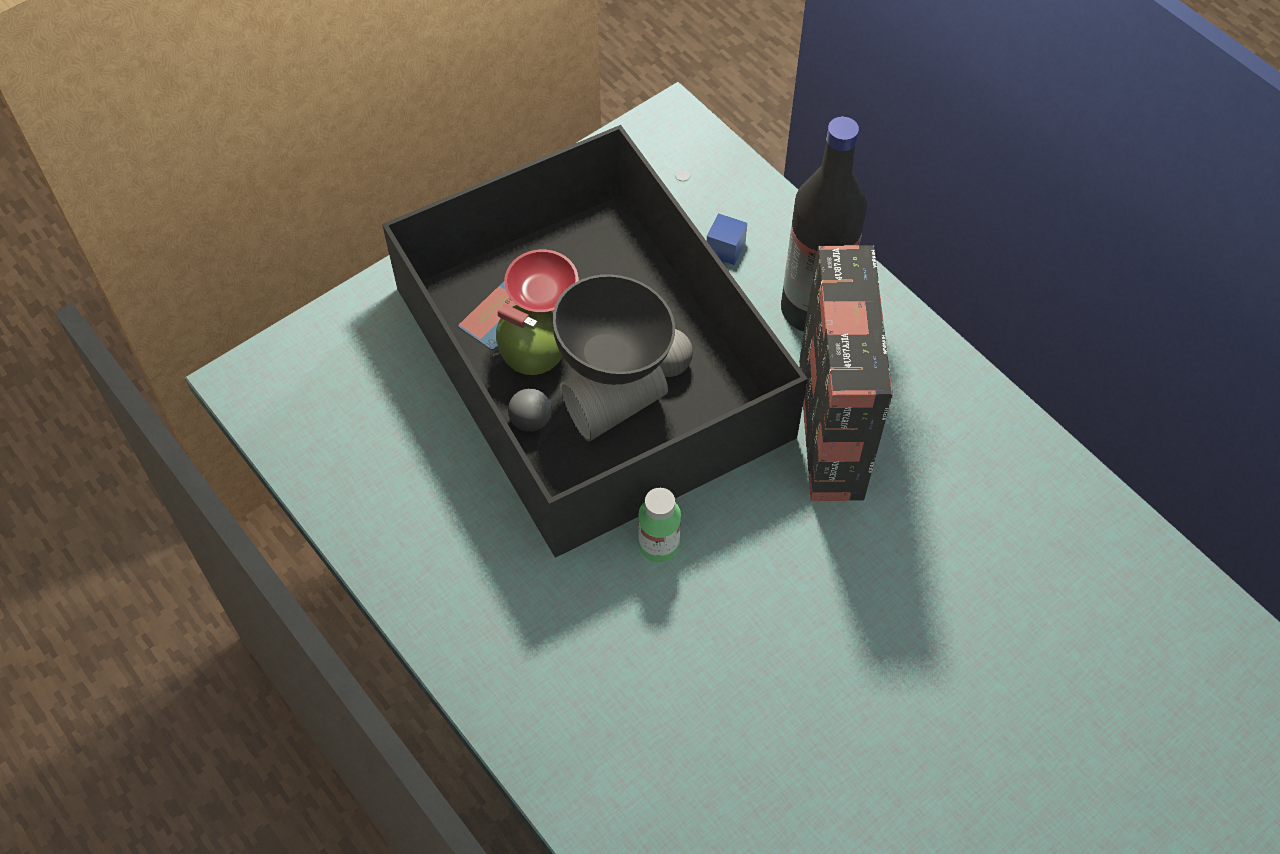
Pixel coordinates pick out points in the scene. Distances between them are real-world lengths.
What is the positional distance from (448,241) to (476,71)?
1.082ft

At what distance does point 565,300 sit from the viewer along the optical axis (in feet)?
5.24

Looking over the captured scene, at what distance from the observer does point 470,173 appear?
208.7 centimetres

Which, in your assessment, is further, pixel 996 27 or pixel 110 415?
pixel 110 415

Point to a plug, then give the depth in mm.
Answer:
[516,317], 1618 mm

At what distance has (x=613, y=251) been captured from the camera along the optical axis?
1.78 meters

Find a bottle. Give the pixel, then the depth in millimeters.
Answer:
(823,217), 1557 millimeters

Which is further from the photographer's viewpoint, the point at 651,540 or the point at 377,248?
the point at 377,248

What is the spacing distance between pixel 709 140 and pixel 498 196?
313mm

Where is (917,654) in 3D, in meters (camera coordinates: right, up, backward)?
(0.281, -0.230, -1.519)

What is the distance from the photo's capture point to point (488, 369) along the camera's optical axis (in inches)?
66.70

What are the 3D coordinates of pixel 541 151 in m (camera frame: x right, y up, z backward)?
(-0.142, 0.396, -2.161)

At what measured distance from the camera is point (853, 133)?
148.2 centimetres

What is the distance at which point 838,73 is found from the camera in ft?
6.71

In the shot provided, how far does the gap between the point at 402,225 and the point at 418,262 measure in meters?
0.07

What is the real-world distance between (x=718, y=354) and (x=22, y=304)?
1.40 metres

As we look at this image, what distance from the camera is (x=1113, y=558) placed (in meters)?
1.57

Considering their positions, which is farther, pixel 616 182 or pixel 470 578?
pixel 616 182

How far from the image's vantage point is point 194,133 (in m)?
1.70
